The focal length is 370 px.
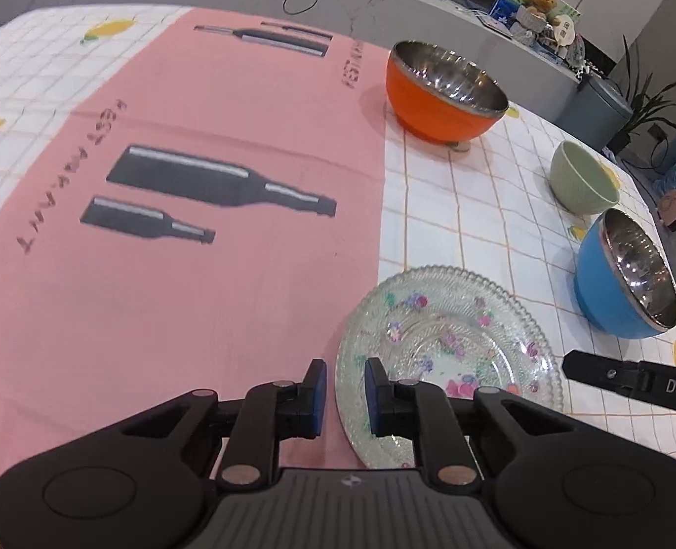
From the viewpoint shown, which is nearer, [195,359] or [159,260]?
[195,359]

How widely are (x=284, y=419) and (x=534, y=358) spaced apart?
197 millimetres

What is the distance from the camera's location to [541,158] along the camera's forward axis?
0.427 meters

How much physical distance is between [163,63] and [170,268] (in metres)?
0.265

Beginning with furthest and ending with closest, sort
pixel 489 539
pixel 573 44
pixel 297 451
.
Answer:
pixel 573 44 → pixel 297 451 → pixel 489 539

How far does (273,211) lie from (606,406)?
32.4 cm

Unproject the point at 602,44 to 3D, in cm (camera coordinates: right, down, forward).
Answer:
(132.5, -118.4, 122.7)

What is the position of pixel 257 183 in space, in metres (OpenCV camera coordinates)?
(-0.061, -0.068, 0.265)

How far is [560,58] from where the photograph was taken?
50.06 inches

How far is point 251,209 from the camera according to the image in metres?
0.252

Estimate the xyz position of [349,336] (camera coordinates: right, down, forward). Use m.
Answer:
(0.006, 0.034, 0.198)

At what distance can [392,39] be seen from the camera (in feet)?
4.185

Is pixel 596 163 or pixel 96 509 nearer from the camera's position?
pixel 96 509

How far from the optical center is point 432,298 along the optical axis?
22.9cm

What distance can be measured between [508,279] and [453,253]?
0.056 metres

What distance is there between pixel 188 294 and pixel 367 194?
6.24 inches

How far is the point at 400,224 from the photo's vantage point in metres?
0.283

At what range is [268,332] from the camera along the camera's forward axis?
0.210 metres

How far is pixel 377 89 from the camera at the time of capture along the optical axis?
388 mm

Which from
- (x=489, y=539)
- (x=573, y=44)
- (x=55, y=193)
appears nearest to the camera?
(x=489, y=539)

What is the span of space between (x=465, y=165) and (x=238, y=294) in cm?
26.8

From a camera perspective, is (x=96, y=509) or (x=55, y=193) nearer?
(x=96, y=509)

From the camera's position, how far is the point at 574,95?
4.264 feet
